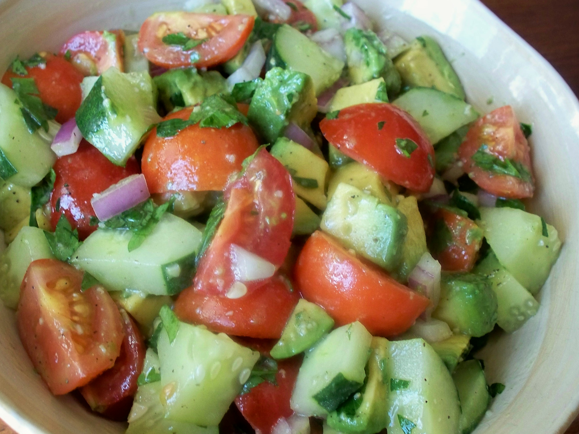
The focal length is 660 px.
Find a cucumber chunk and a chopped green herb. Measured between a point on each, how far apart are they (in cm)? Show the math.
Cucumber chunk: at (143, 260), depth ≈ 15.8 cm
Chopped green herb: at (63, 239), depth ≈ 16.9 cm
Difference in the image plane ≈ 2.3 cm
Depth difference = 16.9 - 15.8 = 1.1 cm
Straight-line distance = √(difference in the image plane² + depth difference²) = √(2.3² + 1.1²) = 2.5 cm
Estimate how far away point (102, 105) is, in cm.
17.1
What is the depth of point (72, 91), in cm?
19.0
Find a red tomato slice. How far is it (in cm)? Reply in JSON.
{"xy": [250, 224], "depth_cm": 15.9}
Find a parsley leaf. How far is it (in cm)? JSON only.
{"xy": [41, 195], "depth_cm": 17.9}
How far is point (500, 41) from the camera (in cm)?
20.5
